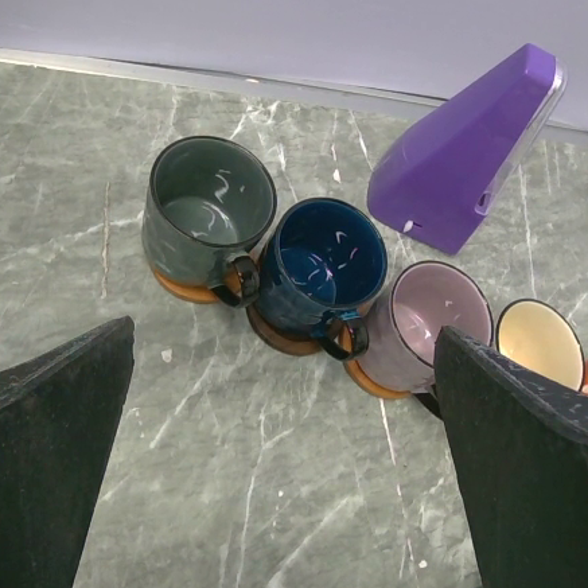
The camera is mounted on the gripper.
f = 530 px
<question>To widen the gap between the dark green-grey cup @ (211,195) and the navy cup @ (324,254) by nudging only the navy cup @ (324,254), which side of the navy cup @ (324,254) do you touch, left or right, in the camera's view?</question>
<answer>left</answer>
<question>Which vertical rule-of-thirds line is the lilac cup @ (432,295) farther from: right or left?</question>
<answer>left</answer>
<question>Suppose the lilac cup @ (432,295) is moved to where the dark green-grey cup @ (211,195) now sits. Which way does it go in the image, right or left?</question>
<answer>left</answer>
